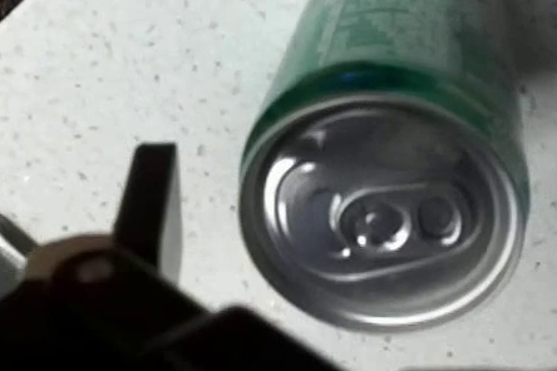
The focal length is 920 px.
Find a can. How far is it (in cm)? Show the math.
Position in the image: (381, 161)
Edges: (251, 130), (519, 130)
Span in the image = 519 − 251 = 268 px
True span ≈ 4.9 cm
Distance = focal length × true span / span in the image = 920 × 4.9 / 268 = 16.8 cm
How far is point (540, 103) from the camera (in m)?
0.262
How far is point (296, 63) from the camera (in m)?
0.187
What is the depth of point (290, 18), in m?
0.266
